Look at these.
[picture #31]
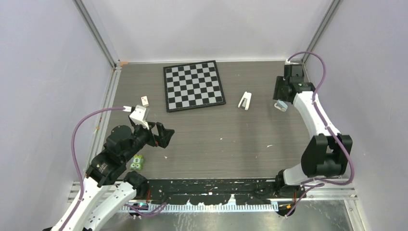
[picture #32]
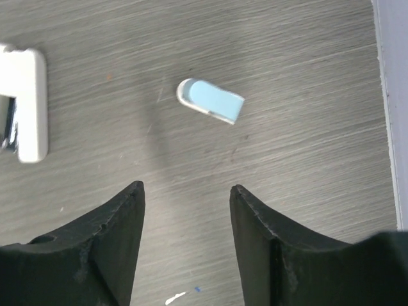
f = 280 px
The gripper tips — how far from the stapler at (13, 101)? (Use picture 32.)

20.3 cm

